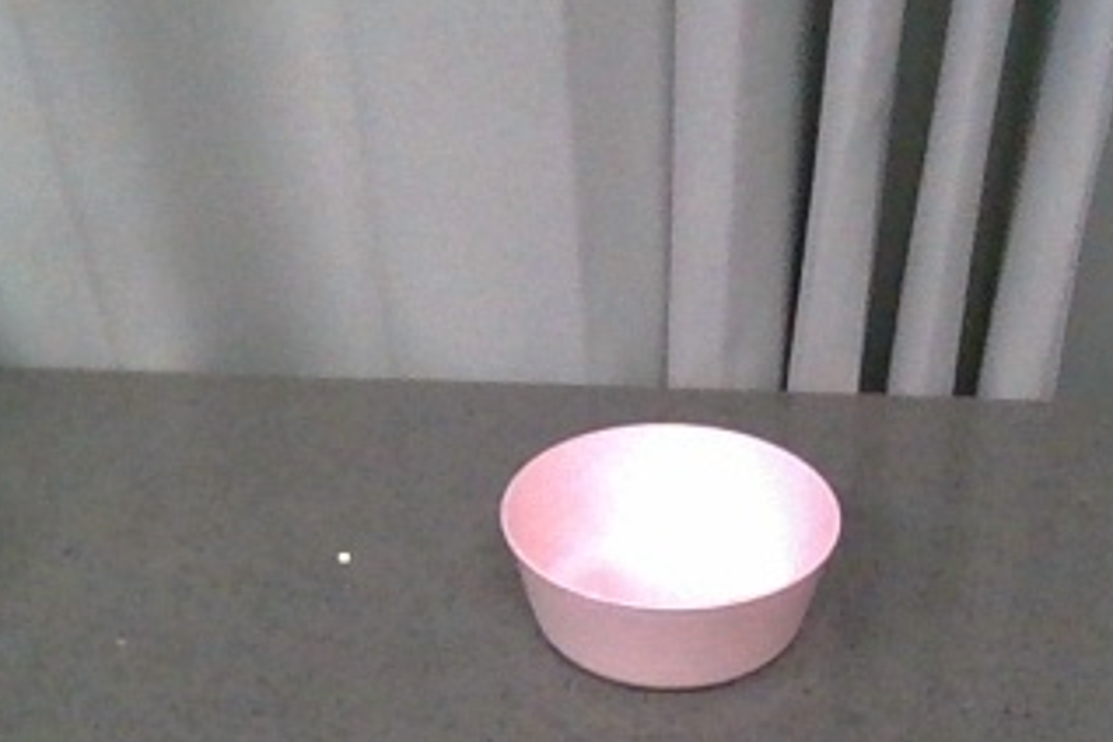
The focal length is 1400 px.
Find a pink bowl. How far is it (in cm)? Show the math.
Pixel: (670, 547)
Opposite edges: (516, 556), (831, 556)
Size in the image = 831 - 516 = 315 px
Actual size ≈ 11.1 cm
Distance = focal length * actual size / size in the image = 1400 * 11.1 / 315 = 49.3 cm
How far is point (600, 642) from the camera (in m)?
0.464
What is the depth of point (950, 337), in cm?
65.1
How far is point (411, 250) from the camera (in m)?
0.651
